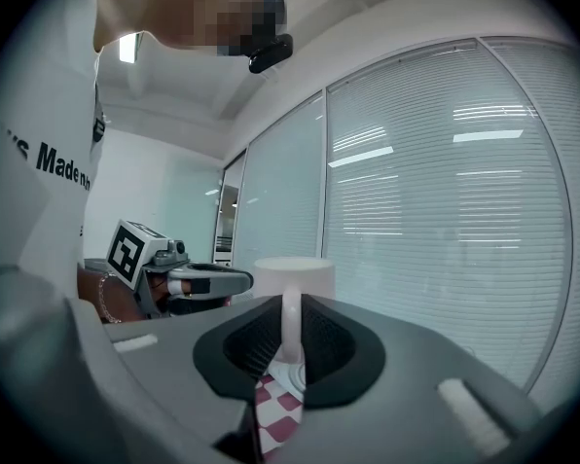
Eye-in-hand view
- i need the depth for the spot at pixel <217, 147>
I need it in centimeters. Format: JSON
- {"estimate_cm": 241.8}
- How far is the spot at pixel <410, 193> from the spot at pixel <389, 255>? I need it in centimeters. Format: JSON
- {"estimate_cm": 26.7}
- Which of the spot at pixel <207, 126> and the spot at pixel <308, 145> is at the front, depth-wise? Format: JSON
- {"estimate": "spot at pixel <308, 145>"}
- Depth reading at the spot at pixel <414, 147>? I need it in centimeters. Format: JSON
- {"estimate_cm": 45.0}
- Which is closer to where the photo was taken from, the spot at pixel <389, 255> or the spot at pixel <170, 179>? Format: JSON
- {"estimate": "spot at pixel <389, 255>"}
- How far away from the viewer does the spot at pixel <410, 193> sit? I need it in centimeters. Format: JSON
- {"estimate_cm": 47.1}
